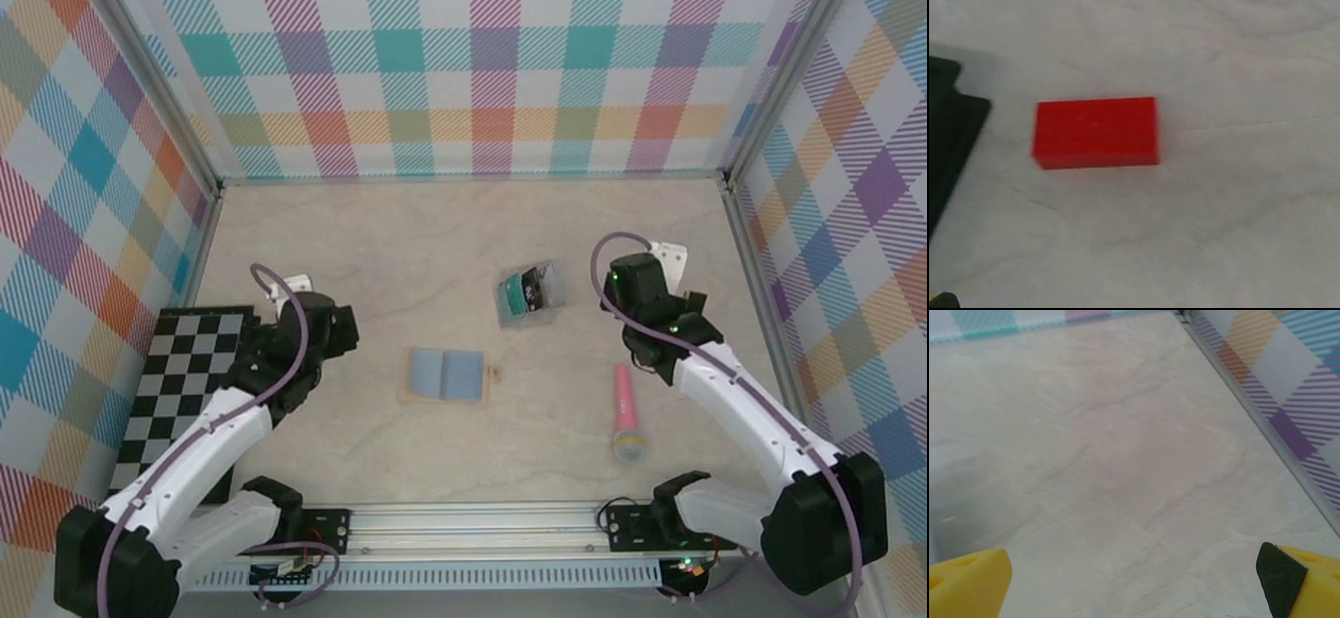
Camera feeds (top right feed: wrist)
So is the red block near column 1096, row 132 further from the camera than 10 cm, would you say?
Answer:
Yes
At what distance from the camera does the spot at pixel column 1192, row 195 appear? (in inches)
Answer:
About 10 in
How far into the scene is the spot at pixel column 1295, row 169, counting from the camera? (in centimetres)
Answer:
About 26 cm
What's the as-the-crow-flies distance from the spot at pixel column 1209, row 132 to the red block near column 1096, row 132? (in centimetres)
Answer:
About 6 cm
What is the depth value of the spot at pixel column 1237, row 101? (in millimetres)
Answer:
About 284 mm
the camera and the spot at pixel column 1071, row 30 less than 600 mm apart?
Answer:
Yes
